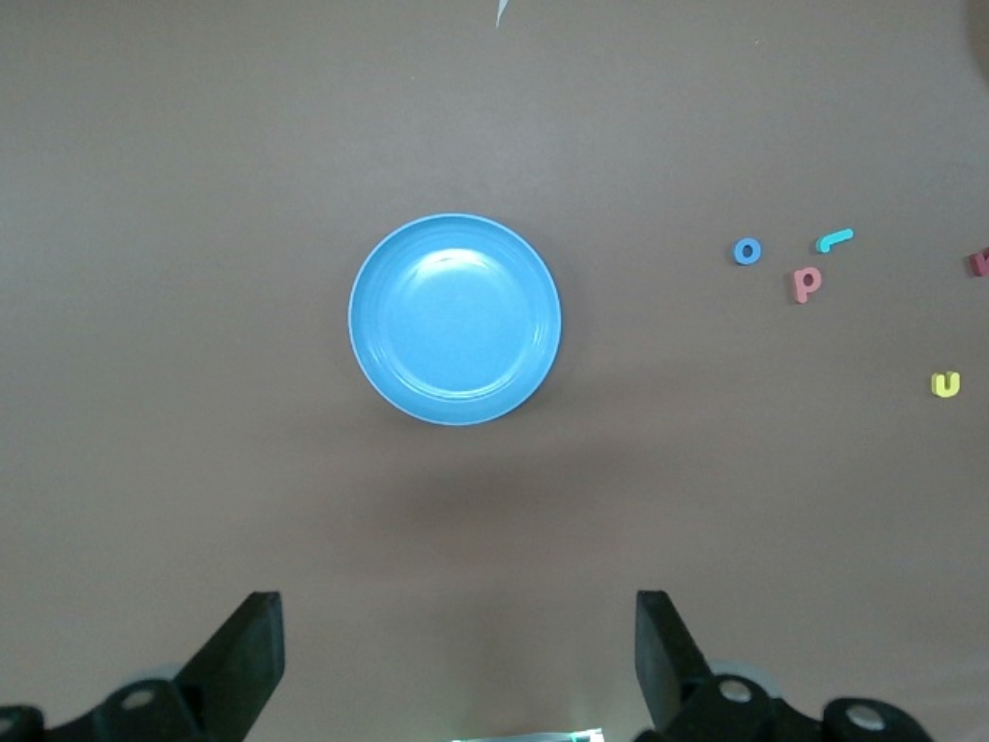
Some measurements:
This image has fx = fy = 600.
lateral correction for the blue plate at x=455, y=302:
left
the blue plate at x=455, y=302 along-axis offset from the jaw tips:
41.6 cm
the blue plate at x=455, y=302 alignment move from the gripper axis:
3.2 cm left, then 9.8 cm up
